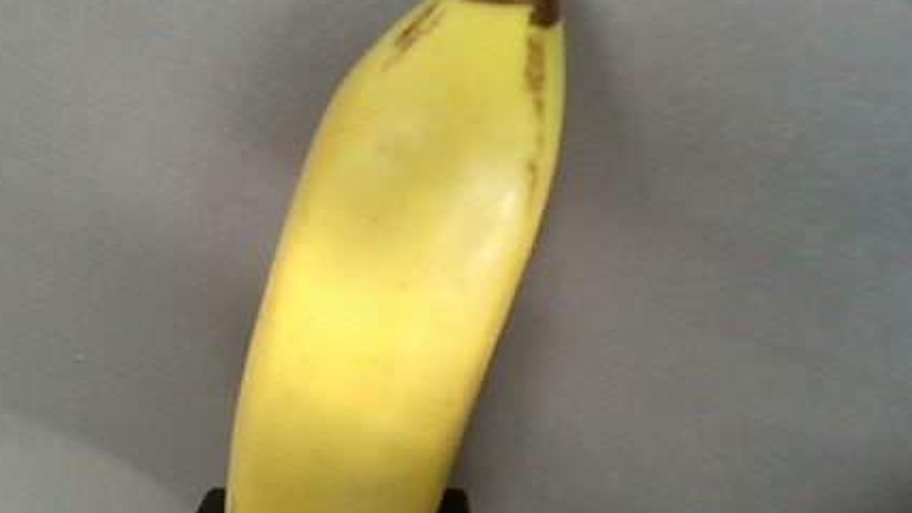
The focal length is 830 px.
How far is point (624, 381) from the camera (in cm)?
15.3
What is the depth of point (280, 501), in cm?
12.9
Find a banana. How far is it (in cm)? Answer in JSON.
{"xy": [423, 189], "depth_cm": 11.4}
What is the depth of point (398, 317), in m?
0.118
